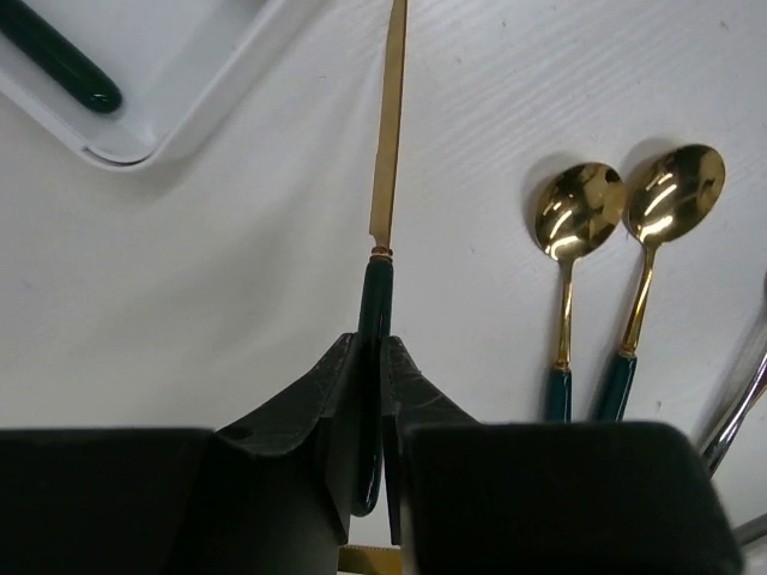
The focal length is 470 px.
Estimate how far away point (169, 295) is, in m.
0.216
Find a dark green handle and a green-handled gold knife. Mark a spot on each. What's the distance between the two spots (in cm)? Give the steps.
Dark green handle: pixel (91, 98), depth ~ 17.4 cm
Green-handled gold knife: pixel (379, 274), depth ~ 15.6 cm
Offset across the image ~ 12.7 cm
Depth offset = 17.4 - 15.6 = 1.8 cm
Straight-line distance = sqrt(offset across the image**2 + depth offset**2) = sqrt(12.7**2 + 1.8**2) = 12.8 cm
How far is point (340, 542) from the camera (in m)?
0.084
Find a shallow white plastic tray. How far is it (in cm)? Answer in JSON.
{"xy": [182, 59], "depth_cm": 18.1}
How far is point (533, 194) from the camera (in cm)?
21.1
